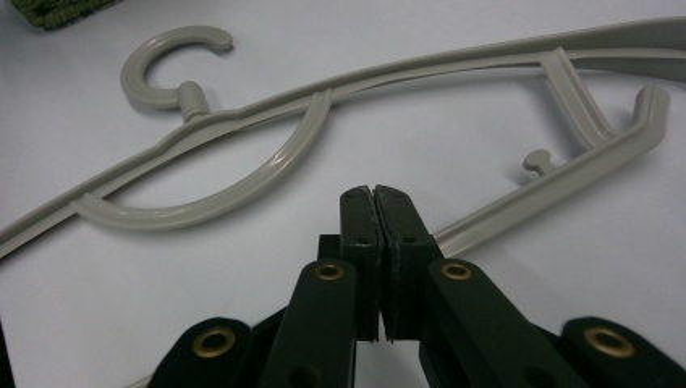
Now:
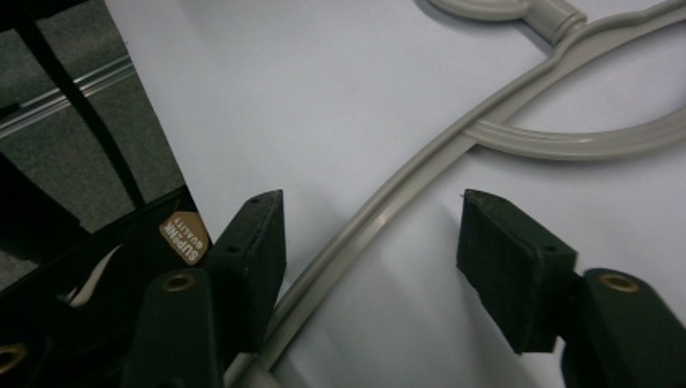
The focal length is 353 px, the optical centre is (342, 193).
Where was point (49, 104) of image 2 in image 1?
out of view
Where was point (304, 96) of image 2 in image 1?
[73, 120]
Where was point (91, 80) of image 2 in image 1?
hidden
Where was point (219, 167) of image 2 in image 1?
out of view
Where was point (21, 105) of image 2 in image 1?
out of view
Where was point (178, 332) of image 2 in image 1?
on the gripper
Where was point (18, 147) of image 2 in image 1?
out of view
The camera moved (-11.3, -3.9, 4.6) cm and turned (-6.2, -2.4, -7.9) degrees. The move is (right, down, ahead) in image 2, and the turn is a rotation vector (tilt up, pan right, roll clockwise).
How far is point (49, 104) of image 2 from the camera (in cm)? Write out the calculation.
In image 1: out of view, so can't triangulate
Depth ~ 108.7 cm
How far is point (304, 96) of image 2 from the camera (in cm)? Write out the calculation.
In image 1: (73, 120)
Lens distortion: small
With the camera's turn undone = (73, 120) rotated by (6.2, 2.4, 7.9) degrees = (102, 46)
Parallax in x = 102 - 304 = -202 px
Pixels from centre = 102 - 342 = -240 px
Depth = (focal length * move right - pixels from centre * move ahead) / parallax = (353 * (-11.3) - (-240) * 4.6) / (-202) = (-3988.9 - (-1104)) / (-202) = -2884.9 / (-202) = 14.3 cm
